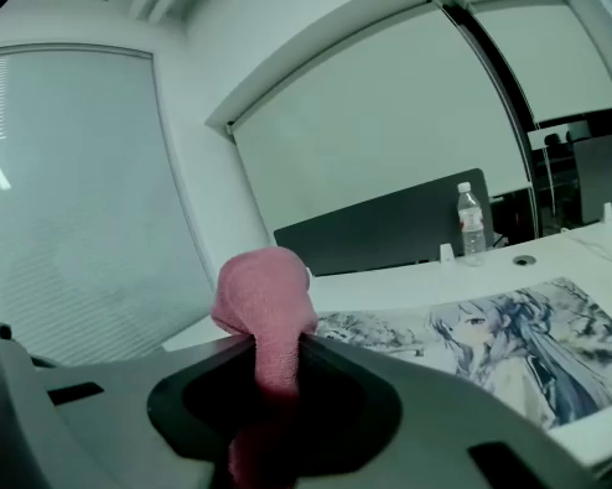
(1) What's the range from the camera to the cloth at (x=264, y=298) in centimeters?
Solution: 10.5
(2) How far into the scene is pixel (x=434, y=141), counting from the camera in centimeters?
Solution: 60.9
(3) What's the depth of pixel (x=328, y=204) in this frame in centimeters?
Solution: 89.0
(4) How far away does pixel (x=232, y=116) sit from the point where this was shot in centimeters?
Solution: 96.4
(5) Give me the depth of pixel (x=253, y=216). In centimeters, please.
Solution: 110.1
